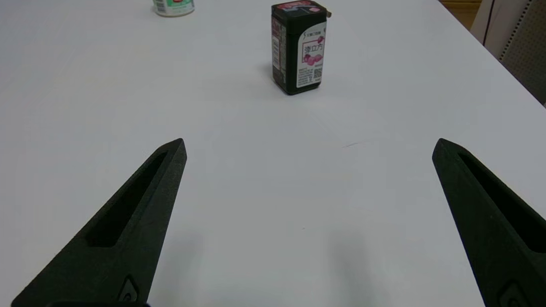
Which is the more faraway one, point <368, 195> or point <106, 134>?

point <106, 134>

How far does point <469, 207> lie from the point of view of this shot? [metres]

0.105

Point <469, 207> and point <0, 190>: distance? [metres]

0.301

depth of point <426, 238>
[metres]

0.216

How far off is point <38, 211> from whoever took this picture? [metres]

0.230

